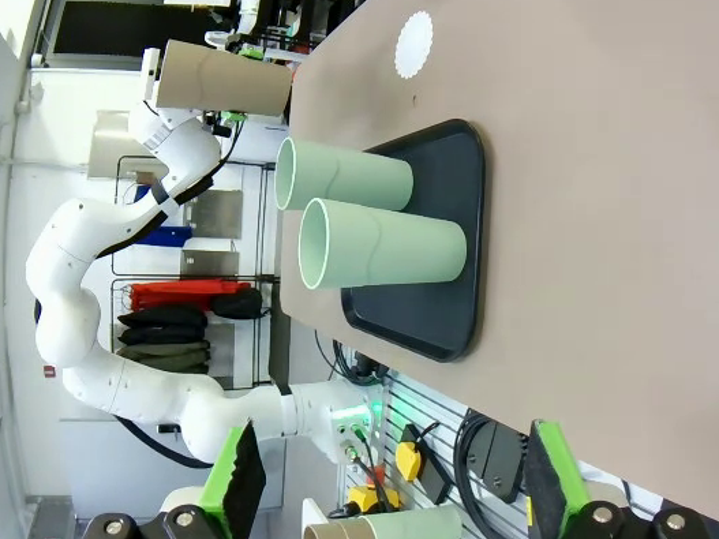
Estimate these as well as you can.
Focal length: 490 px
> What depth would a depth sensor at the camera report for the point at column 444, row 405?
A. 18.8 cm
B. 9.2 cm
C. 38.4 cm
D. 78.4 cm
D. 78.4 cm
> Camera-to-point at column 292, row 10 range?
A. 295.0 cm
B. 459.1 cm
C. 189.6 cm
A. 295.0 cm
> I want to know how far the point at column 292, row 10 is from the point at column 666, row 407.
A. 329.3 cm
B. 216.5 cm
A. 329.3 cm
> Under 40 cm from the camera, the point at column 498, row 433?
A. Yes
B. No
B. No
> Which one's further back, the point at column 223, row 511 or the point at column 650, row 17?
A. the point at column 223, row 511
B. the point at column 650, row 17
B. the point at column 650, row 17
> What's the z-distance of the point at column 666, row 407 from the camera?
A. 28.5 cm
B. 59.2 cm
A. 28.5 cm
